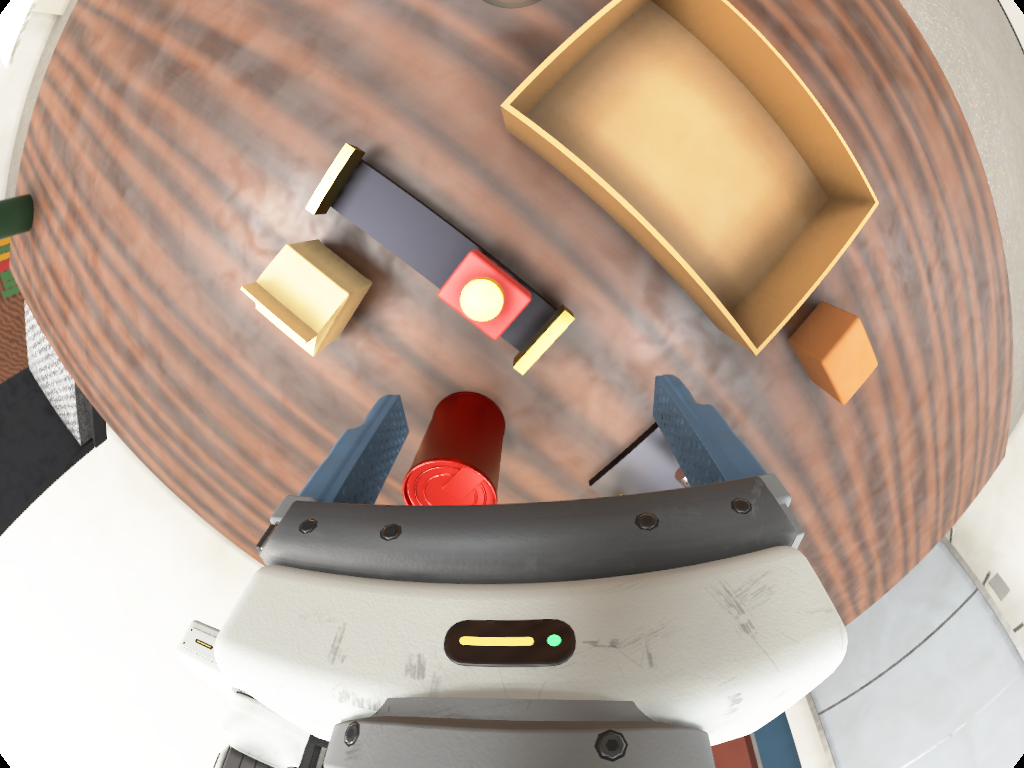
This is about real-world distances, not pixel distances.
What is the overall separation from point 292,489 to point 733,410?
41.2cm

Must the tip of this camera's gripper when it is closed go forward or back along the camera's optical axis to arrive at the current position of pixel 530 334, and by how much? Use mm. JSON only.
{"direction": "forward", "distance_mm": 80}

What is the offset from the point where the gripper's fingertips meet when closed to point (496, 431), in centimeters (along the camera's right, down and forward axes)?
(-1.7, 2.2, 8.8)

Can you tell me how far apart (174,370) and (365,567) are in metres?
0.39

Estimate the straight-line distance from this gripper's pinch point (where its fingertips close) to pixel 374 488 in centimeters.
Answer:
7.3

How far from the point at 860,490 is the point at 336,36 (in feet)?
2.20

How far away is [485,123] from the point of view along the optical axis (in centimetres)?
19.6

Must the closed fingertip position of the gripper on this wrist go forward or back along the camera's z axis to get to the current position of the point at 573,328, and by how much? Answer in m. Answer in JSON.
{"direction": "forward", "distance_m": 0.087}

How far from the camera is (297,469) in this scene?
316 mm

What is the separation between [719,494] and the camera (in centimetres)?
6.9

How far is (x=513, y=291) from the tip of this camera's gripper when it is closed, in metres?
0.08

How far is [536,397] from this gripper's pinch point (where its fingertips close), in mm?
110

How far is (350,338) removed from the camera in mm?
259

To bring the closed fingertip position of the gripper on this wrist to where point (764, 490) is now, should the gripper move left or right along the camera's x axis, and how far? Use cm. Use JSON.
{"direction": "right", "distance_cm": 4.7}

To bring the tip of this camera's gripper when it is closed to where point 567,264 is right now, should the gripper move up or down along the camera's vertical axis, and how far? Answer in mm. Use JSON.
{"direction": "up", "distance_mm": 85}

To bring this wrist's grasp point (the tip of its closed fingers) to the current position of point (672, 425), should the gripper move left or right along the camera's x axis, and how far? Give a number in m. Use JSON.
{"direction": "right", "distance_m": 0.054}

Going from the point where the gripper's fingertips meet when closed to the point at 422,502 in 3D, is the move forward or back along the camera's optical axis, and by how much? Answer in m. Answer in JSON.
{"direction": "forward", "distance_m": 0.052}

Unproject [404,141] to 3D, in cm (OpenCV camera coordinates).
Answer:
(-6.8, -15.4, 20.1)

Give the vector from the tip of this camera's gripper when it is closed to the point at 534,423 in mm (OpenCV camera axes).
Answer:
(10, 20, 119)

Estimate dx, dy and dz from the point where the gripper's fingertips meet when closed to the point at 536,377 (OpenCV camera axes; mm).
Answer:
(10, -14, 103)
